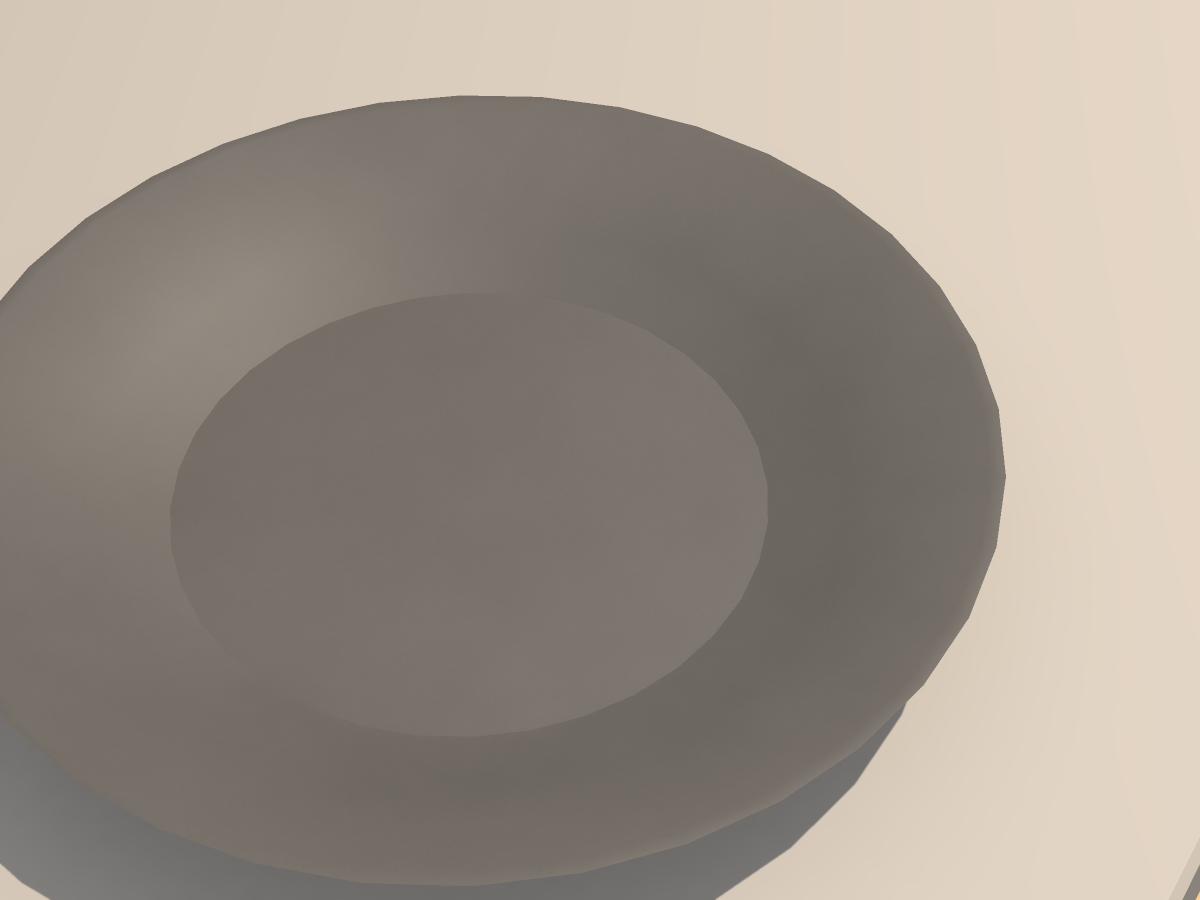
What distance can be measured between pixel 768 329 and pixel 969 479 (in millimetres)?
69

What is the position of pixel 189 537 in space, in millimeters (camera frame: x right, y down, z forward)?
(-85, 18, 496)

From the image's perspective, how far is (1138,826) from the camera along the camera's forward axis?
1.476 feet

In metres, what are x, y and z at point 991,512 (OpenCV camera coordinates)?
(0.077, 0.012, 0.472)

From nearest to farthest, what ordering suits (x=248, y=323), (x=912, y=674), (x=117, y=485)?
(x=912, y=674), (x=117, y=485), (x=248, y=323)

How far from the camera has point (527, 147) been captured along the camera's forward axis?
55.9 centimetres

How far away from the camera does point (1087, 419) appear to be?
1.717 feet

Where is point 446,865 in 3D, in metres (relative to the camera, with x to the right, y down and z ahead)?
(-0.027, 0.072, 0.418)

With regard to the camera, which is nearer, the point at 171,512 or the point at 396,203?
the point at 171,512

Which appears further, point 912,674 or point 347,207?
point 347,207

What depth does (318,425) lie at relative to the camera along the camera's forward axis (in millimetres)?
518

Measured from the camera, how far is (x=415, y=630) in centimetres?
47.8

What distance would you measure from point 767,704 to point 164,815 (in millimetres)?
114

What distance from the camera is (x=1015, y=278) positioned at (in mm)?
555

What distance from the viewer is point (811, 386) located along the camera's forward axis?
0.517 meters

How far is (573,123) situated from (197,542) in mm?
138

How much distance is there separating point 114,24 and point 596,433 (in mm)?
198

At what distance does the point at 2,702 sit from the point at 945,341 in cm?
20.7

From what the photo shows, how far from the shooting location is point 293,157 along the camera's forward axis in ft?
1.816

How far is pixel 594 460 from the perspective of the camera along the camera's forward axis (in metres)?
0.510

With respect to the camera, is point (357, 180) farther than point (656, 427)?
Yes

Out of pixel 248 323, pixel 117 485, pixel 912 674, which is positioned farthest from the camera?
pixel 248 323

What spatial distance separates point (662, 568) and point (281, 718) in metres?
0.084
